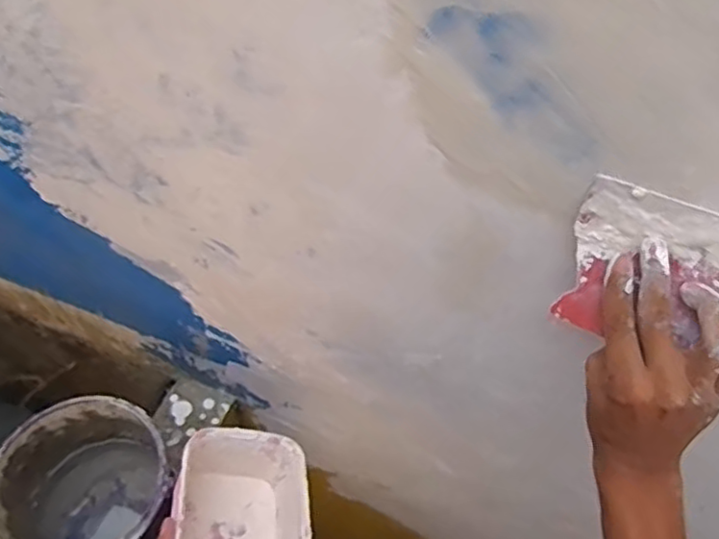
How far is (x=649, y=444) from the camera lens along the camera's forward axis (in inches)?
15.79

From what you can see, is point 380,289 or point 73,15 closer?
point 73,15

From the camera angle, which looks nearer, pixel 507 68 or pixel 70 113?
pixel 507 68

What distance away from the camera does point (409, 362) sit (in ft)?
2.156

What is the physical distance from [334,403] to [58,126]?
454 mm

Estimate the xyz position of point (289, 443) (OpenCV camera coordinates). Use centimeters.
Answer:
(-6.6, 16.4, 60.3)

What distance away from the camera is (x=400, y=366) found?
67.1cm

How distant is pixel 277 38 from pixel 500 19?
5.76 inches

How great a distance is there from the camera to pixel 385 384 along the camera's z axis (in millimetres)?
719

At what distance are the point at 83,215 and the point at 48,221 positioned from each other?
8.1 cm

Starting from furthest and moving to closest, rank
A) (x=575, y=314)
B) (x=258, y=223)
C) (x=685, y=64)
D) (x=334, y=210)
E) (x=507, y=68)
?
(x=258, y=223) → (x=334, y=210) → (x=575, y=314) → (x=507, y=68) → (x=685, y=64)

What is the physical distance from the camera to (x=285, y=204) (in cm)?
53.7

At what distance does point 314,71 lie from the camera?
40.8cm

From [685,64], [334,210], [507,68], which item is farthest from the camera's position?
[334,210]

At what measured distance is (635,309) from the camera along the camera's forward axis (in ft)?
1.294

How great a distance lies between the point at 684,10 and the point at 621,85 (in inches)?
1.95

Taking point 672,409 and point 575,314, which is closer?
point 672,409

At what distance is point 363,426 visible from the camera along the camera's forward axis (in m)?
0.835

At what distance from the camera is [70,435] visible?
0.769m

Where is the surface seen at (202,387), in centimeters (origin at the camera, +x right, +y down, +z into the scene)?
(-23.1, 17.3, 93.8)

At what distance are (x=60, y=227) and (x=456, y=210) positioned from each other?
1.665 feet

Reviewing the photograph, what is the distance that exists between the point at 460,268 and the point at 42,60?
38.2 cm

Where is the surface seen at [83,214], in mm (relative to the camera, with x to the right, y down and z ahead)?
(-302, -60, 694)
